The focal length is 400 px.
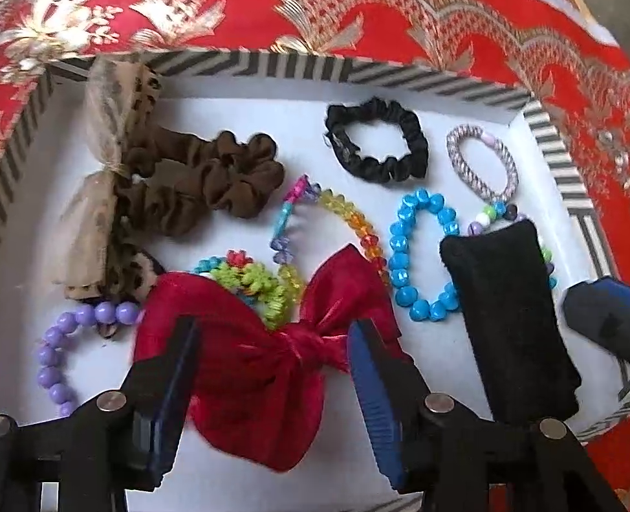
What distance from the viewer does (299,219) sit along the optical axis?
7.87 inches

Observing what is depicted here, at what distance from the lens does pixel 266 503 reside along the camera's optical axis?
0.142 metres

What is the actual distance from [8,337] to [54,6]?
262 mm

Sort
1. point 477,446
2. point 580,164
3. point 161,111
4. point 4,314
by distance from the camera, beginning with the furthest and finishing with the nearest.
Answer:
point 580,164
point 161,111
point 4,314
point 477,446

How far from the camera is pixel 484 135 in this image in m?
0.252

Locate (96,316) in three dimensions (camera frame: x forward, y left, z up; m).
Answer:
(0.146, 0.089, -0.026)

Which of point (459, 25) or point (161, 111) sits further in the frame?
point (459, 25)

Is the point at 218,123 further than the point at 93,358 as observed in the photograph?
Yes

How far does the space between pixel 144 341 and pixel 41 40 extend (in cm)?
25.7

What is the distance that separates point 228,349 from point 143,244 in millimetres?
72

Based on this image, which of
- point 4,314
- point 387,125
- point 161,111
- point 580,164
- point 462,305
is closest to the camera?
point 4,314

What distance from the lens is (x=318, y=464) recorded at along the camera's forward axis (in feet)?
0.503

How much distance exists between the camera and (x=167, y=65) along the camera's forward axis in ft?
0.633

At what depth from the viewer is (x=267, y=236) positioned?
192 mm

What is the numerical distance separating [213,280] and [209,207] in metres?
0.037

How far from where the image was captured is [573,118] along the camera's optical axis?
1.036ft

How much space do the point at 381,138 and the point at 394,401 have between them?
18.3cm

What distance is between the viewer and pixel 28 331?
0.143 m

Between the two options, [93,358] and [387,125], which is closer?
[93,358]

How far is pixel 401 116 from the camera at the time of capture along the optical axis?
0.231 metres

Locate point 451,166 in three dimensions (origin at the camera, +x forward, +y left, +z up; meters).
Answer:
(0.239, -0.088, 0.056)

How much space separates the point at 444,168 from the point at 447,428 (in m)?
0.192

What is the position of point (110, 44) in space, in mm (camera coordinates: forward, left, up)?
(230, 144, 152)
